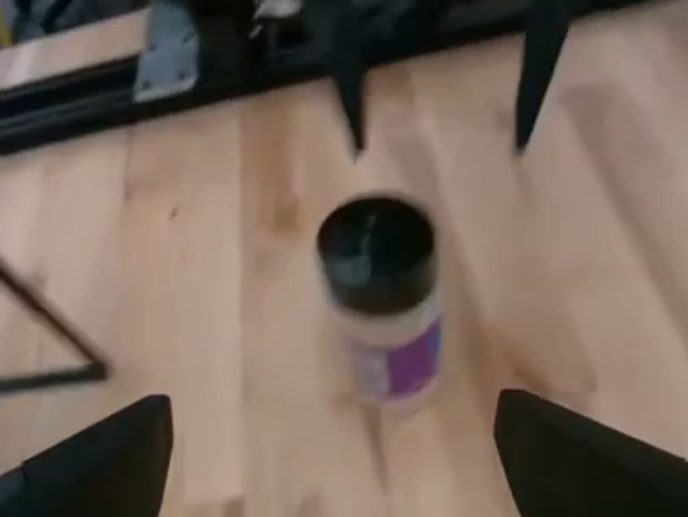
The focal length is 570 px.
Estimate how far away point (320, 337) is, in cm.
32.3
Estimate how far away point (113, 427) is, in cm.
8.5
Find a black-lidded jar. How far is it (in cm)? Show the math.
Location: (378, 233)
Opposite edges: (333, 306), (439, 297)
Span in pixels = √((439 − 333)² + (306 − 297)²) = 106 px
Actual span ≈ 4.1 cm
Depth = focal length × actual span / span in pixels = 570 × 4.1 / 106 = 22.0 cm
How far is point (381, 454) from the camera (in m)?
0.28
